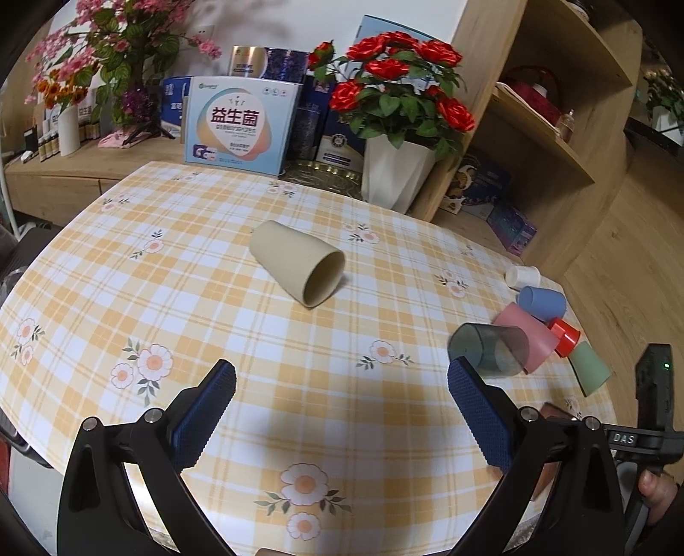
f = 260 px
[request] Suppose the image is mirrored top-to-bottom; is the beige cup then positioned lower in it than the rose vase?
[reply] no
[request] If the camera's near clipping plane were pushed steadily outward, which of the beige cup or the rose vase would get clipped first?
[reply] the beige cup
